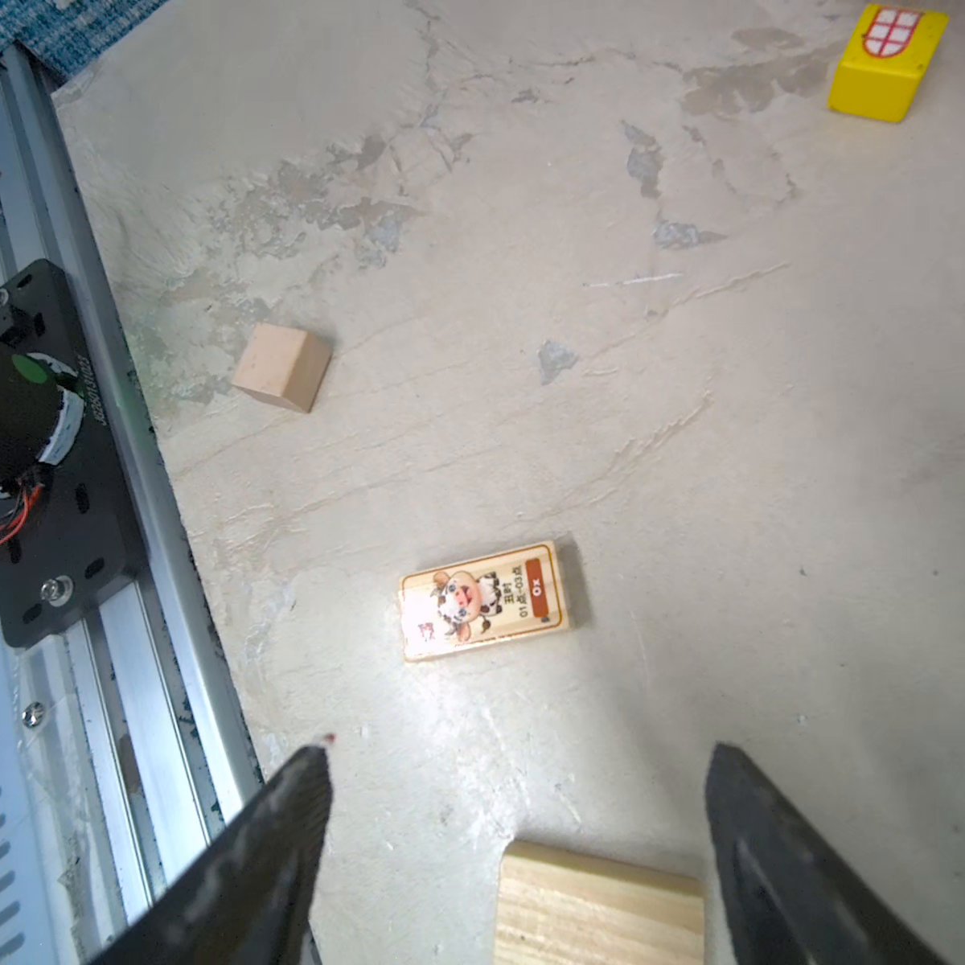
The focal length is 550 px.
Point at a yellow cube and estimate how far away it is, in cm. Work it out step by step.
Location: (894, 42)
Opposite edges: (850, 43), (923, 77)
Size in the image = √((923 − 850)² + (77 − 43)²) = 81 px
True size ≈ 2.9 cm
Distance from the camera = focal length × true size ÷ size in the image = 550 × 2.9 ÷ 81 = 19.7 cm
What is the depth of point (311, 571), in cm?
22.5
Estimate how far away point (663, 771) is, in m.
0.175
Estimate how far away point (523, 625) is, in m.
0.183
